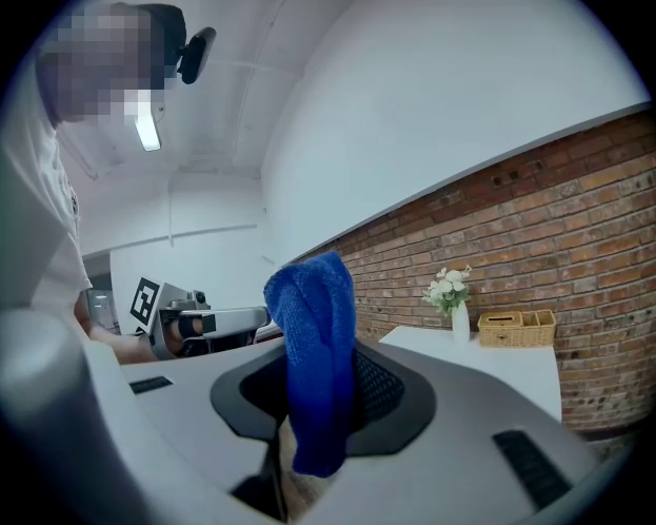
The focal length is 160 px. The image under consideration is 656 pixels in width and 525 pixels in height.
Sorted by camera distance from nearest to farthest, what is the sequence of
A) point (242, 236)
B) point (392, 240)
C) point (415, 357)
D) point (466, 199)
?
point (415, 357) → point (466, 199) → point (392, 240) → point (242, 236)

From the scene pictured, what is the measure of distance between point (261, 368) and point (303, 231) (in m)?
1.435

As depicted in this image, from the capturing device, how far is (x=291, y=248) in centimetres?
174.0

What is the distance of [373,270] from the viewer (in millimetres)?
1051

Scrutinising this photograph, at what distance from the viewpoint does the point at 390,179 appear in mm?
669

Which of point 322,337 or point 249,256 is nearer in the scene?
point 322,337

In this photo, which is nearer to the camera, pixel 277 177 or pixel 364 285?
pixel 364 285

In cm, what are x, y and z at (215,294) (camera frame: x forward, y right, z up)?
(179.2, -144.0, -41.6)

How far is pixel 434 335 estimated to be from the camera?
0.686 metres

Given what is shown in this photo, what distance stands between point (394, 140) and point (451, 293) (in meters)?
0.695

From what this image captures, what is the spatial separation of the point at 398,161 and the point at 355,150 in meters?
0.297

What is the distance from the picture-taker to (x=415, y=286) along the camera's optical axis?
815 millimetres

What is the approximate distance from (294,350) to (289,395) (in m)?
0.030

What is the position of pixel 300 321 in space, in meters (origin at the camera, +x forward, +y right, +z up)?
(0.087, -0.015, -0.033)

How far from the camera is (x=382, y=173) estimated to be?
0.692 metres

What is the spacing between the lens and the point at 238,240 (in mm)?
2073

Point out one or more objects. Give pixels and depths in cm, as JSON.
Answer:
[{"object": "blue woven cloth", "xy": [316, 352], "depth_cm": 8.1}]

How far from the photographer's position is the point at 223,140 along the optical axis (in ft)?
5.117
